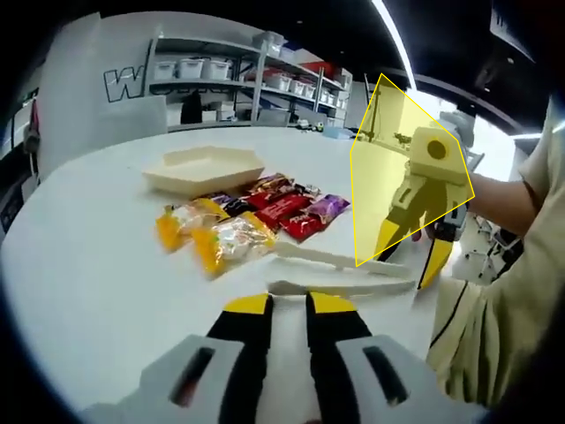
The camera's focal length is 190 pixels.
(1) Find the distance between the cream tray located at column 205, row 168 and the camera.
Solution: ~331 mm
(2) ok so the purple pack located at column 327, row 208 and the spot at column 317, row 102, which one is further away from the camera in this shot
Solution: the spot at column 317, row 102
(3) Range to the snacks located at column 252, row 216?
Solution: ~191 mm
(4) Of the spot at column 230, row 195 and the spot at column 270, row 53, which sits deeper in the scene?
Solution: the spot at column 270, row 53
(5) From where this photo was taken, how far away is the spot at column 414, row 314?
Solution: ~113 mm
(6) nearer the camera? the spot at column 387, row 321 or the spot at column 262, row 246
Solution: the spot at column 387, row 321
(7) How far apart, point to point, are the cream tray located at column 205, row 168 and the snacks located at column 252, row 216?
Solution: ~207 mm
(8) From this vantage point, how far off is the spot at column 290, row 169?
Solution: ~398 mm
